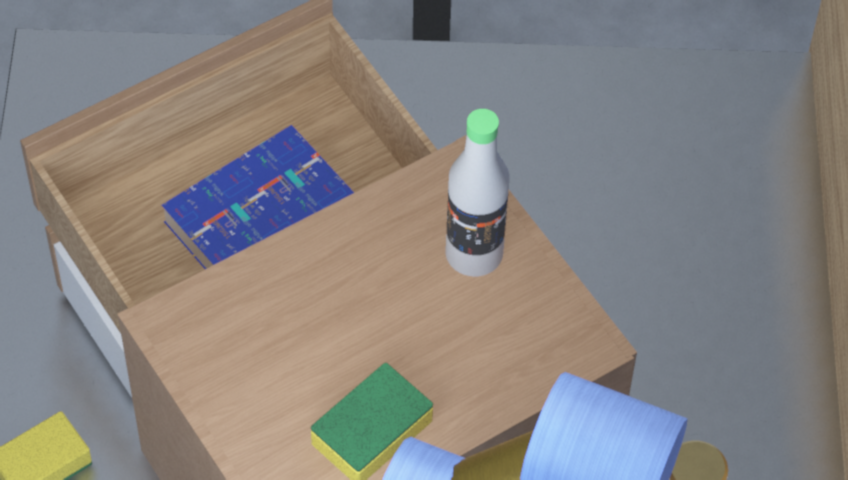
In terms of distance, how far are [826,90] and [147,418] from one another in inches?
36.23

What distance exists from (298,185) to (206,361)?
315 millimetres

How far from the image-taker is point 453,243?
242.2 centimetres

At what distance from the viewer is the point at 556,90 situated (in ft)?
9.687

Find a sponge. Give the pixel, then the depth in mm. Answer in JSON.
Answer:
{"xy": [371, 423], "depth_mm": 2319}

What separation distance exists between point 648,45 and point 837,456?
1.493 meters

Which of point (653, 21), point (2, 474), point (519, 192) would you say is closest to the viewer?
point (2, 474)

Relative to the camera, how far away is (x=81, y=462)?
8.659ft

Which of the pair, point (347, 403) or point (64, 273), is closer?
point (347, 403)

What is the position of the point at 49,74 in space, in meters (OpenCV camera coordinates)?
(-0.464, -0.205, 2.953)

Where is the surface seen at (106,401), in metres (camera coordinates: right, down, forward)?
(-0.360, 0.183, 2.703)

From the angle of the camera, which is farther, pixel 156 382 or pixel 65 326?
pixel 65 326

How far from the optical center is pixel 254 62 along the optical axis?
266.0 cm

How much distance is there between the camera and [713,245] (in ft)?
9.292

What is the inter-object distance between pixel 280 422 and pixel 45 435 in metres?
0.395

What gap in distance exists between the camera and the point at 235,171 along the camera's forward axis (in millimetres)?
2647

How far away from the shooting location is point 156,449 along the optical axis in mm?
2583

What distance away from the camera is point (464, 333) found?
7.931 ft
